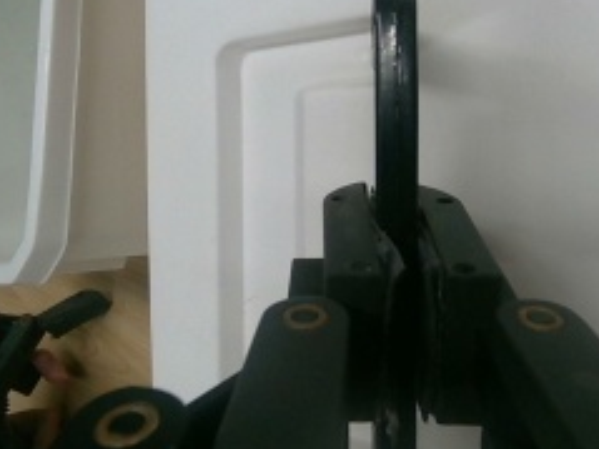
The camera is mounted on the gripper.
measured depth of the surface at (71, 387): 396 millimetres
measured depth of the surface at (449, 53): 123 millimetres
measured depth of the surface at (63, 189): 191 millimetres
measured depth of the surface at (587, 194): 103 millimetres
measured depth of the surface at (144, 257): 355 millimetres
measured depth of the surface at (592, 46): 99 millimetres
